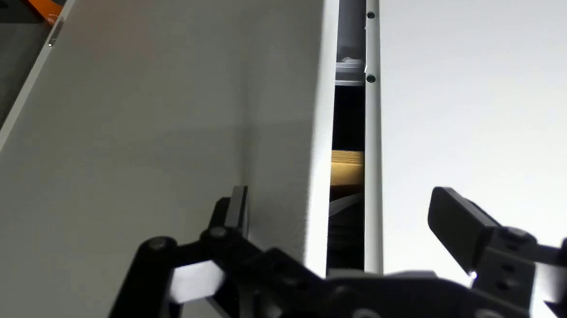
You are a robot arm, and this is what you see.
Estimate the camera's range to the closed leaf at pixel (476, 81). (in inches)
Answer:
About 20.5 inches.
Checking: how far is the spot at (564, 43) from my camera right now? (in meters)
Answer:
I'd estimate 0.539 meters.
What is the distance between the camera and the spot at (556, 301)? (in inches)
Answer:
It's 4.4 inches away.
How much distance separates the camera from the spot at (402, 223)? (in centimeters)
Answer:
I'd say 43.9 centimeters.
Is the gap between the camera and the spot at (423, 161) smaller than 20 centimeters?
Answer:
no
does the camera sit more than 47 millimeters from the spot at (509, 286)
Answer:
yes
